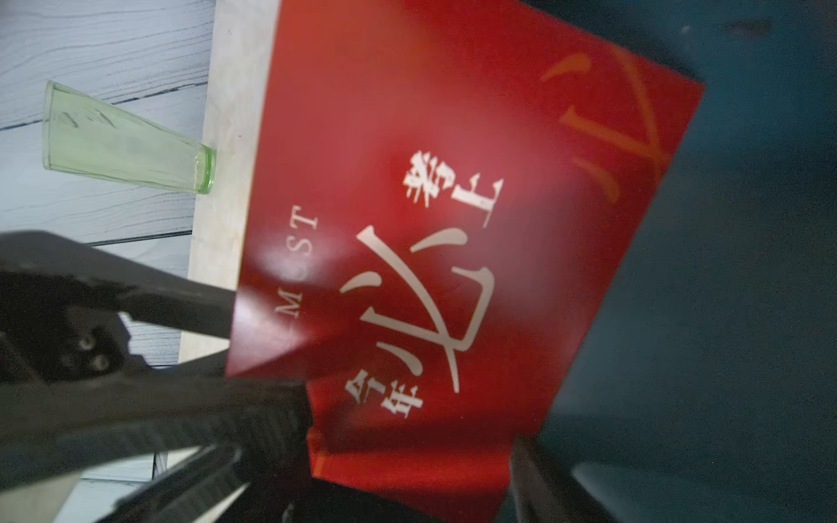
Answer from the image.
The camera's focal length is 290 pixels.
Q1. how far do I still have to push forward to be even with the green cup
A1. 25.7 cm.

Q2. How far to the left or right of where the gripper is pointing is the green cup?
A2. Left 32.2 cm.

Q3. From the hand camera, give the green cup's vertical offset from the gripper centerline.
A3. Up 6.5 cm.

